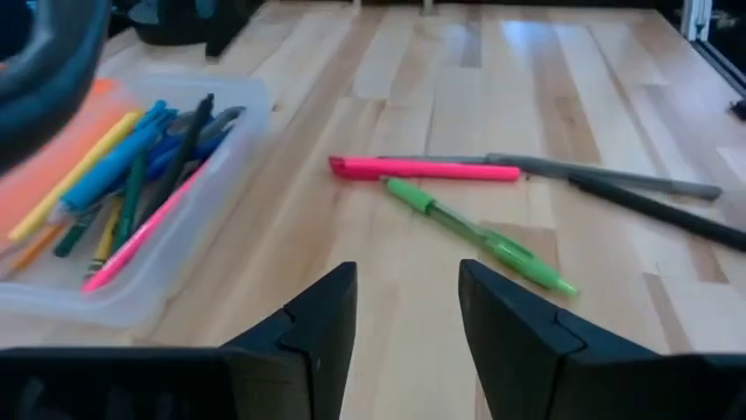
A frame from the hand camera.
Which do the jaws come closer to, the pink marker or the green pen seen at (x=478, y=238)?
The green pen
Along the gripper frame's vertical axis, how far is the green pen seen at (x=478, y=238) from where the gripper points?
3.6 cm down
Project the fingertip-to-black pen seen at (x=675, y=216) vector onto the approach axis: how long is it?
About 12.3 cm
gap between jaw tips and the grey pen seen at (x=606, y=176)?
About 22.4 cm
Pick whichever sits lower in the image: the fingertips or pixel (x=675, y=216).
The fingertips
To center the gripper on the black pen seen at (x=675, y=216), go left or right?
Right
